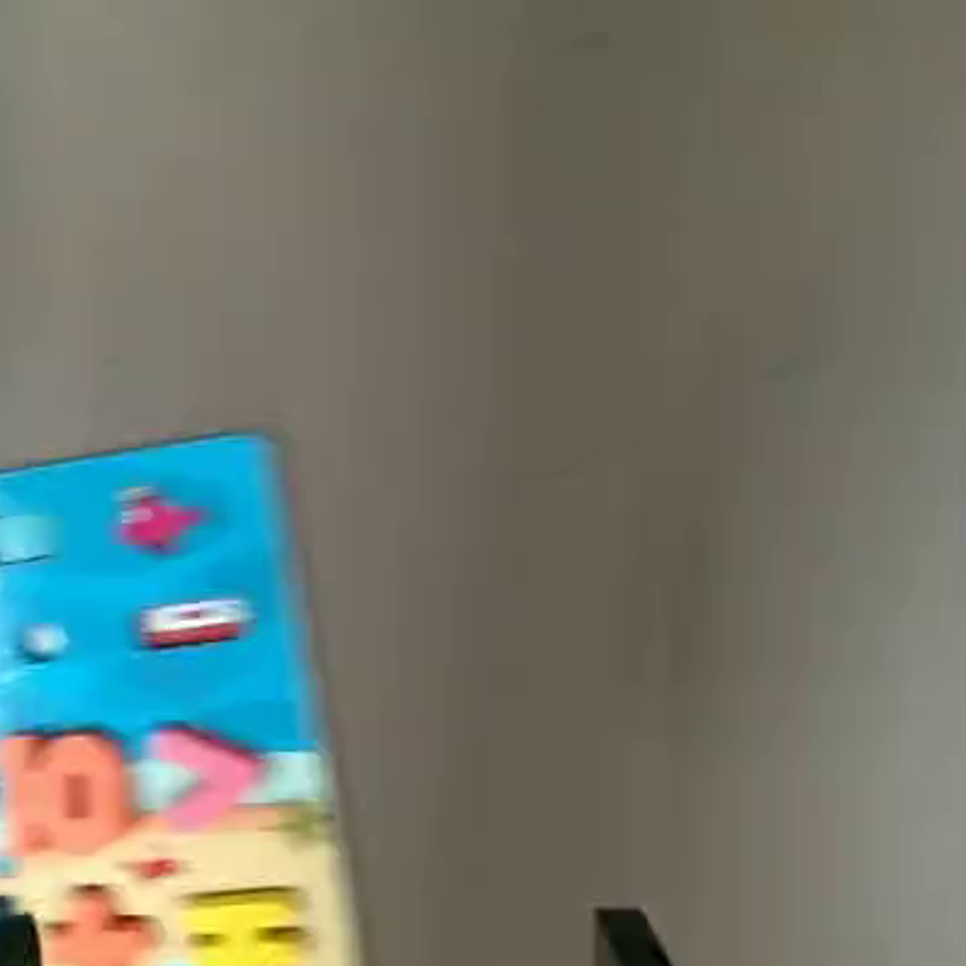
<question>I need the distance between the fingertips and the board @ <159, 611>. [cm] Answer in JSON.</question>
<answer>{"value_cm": 14.4}</answer>
